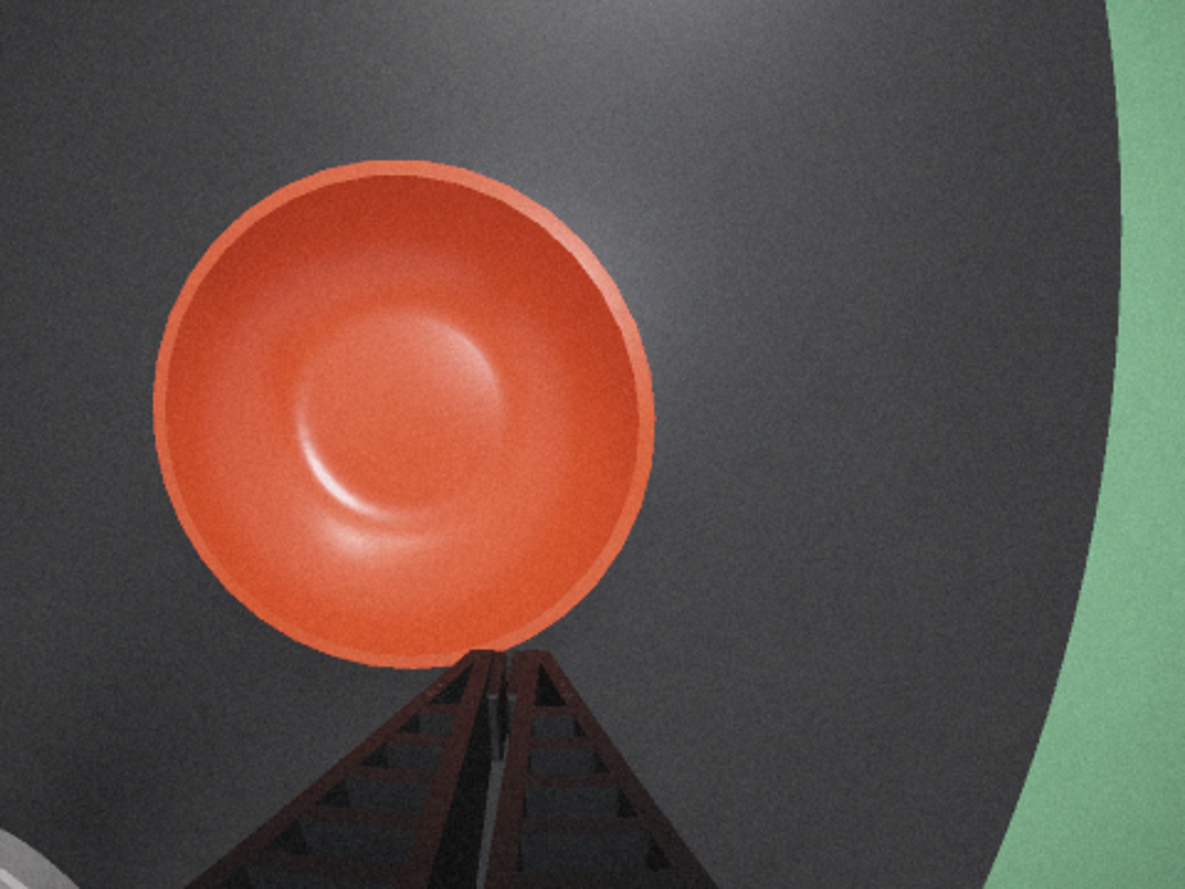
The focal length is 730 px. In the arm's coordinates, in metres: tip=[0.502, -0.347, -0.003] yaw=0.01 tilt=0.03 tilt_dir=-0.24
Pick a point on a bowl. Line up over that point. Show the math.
Bowl: at (403, 413)
Where the gripper would land: (520, 578)
Offset right in the image ≈ -0.026 m
Offset up in the image ≈ 0.034 m
Image right, in the arm's axes = (cos(yaw), sin(yaw)) = (cos(0.01), sin(0.01)) = (1.000, 0.010)
Image up, in the arm's axes = (-sin(yaw), cos(yaw)) = (-0.010, 1.000)
Move = offset right × image right + offset up × image up = -0.026 × (1.000, 0.010) + 0.034 × (-0.010, 1.000) = (-0.026, 0.034) m
Goal = tip + move = (0.502, -0.347) + (-0.026, 0.034) = (0.476, -0.313) m
Length of the move = √((-0.026)² + 0.034²) = 0.043 m
Already lined up (within 0.02 m)? 0.043 ≥ 0.02, so no
